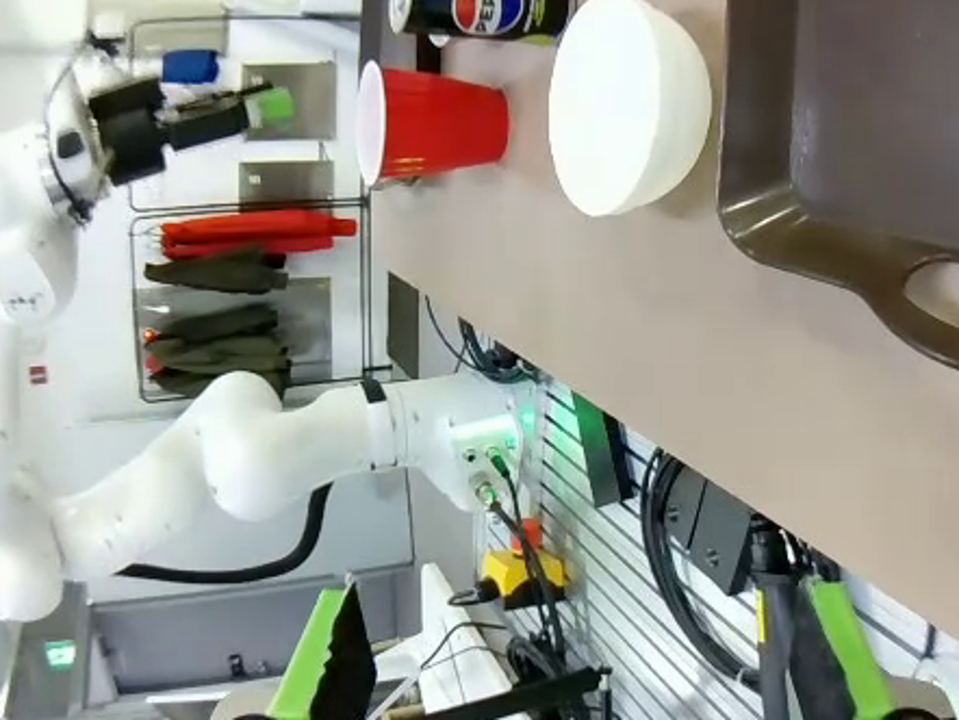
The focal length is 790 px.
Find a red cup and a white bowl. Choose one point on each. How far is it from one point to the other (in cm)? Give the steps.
Red cup: pixel (426, 124), depth ≈ 56.5 cm
White bowl: pixel (630, 81), depth ≈ 34.8 cm
Gap across the image ≈ 14.6 cm
Depth gap = 56.5 − 34.8 = 21.7 cm
Distance = √(gap across the image² + depth gap²) = √(14.6² + 21.7²) = 26.2 cm
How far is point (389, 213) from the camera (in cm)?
97.1
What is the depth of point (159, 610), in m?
4.11
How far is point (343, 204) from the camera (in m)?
3.92
